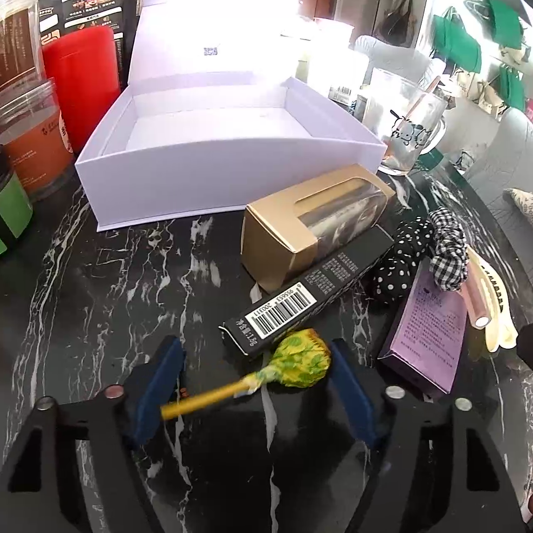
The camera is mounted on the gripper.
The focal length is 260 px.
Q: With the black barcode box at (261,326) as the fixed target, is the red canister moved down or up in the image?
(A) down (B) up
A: (A)
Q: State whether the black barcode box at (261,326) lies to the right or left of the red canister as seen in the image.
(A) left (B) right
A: (B)
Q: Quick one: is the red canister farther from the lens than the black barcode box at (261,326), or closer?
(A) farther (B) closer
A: (A)
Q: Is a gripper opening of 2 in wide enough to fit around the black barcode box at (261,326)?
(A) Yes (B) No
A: (A)
